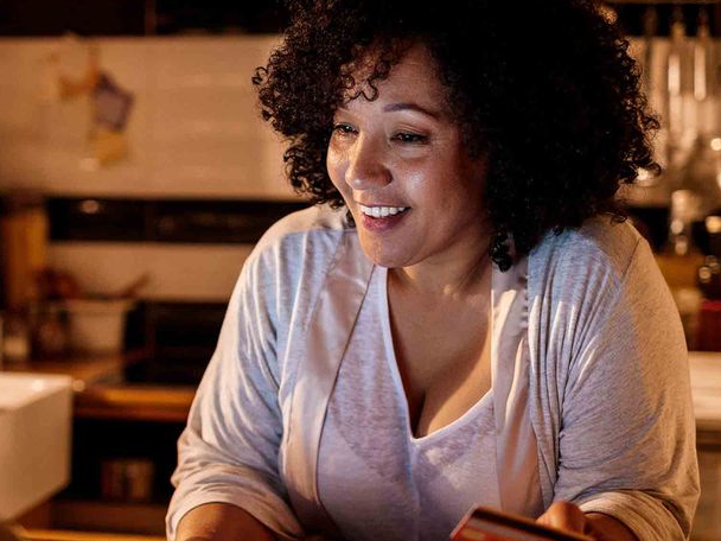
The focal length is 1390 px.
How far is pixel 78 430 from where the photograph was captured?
3.19 m

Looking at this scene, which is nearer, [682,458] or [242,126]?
[682,458]

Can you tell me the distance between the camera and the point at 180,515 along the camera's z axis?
148 centimetres

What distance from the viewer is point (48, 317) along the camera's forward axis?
3.41 metres

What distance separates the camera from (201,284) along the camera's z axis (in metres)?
3.57

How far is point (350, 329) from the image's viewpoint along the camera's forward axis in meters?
1.61

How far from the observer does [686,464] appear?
4.74 ft

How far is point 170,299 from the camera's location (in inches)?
141

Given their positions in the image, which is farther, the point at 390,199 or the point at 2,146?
the point at 2,146

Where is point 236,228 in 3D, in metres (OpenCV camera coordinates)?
(-0.32, -0.11, 3.54)

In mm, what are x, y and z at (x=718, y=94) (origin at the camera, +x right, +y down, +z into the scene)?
(850, -418, 3342)

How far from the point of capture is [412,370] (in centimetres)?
161

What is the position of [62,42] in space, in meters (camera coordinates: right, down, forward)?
(-0.76, -0.58, 3.55)

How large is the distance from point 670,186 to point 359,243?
74.9 inches

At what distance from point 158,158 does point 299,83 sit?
6.37 feet

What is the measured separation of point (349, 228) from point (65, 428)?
4.76ft

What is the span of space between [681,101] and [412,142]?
194cm

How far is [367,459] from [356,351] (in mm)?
129

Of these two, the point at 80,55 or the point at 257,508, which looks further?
the point at 80,55

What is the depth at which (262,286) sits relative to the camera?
64.7 inches

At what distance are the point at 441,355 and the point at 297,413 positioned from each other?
7.1 inches
